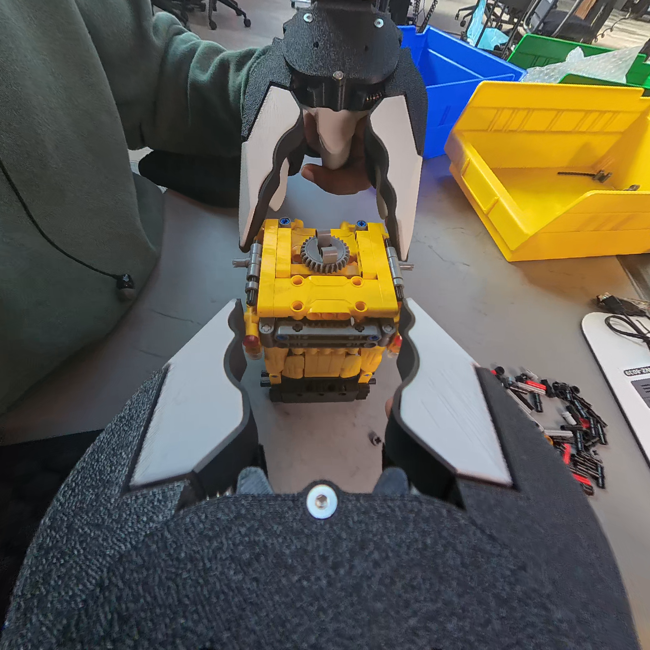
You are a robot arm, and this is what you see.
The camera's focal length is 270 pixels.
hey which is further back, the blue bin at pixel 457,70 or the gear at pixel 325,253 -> The blue bin
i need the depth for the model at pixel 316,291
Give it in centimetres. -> 13.4 cm
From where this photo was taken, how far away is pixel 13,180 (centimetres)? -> 15.6 cm
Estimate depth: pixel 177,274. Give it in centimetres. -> 26.7 cm
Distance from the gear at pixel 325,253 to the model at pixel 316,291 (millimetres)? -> 21 mm
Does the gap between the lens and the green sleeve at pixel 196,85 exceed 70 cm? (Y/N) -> N
